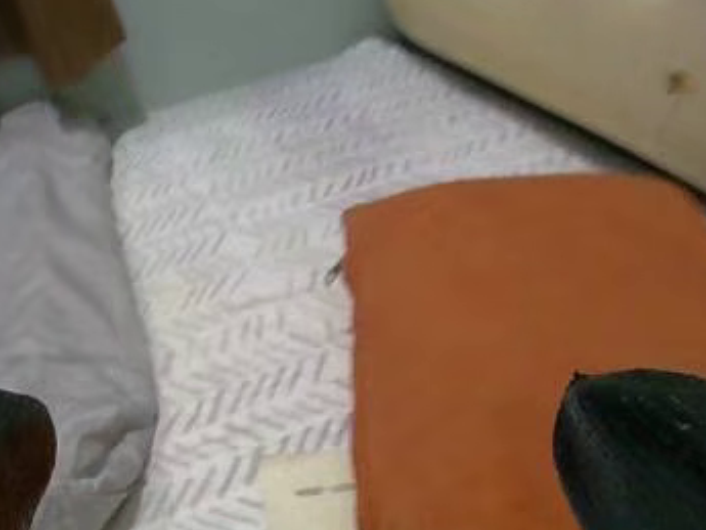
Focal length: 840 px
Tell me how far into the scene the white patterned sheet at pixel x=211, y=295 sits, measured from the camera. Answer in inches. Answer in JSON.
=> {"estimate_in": 26.4}
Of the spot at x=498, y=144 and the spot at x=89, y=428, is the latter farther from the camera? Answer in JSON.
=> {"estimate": false}
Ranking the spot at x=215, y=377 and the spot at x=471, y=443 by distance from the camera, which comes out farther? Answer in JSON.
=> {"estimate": "spot at x=215, y=377"}
